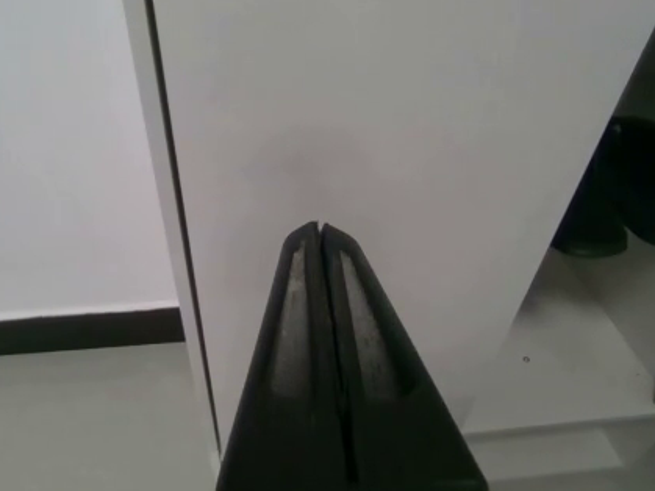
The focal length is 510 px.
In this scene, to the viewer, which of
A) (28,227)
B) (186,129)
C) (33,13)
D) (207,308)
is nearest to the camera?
(186,129)

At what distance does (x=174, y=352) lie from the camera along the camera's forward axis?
2.679 feet

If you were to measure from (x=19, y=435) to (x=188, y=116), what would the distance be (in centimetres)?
66.6

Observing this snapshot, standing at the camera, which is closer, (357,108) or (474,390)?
(357,108)

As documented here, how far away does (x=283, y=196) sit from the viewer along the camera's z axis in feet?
1.009

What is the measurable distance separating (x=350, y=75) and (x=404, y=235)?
0.122 m

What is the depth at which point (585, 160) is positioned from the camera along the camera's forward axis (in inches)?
13.66

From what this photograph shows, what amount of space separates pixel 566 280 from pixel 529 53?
574 mm

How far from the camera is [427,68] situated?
0.279 metres

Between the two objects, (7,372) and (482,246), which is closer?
(482,246)

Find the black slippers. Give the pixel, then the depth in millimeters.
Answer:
(640, 202), 522 millimeters

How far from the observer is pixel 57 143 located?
0.584m

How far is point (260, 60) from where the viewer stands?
25.2 cm

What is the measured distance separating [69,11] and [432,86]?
1.351ft

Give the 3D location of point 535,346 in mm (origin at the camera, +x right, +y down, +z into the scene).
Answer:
(270, 133, 694)

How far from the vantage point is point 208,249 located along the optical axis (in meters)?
0.319

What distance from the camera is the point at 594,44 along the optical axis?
293 millimetres

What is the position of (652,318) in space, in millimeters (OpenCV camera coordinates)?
(397, 90, 663)
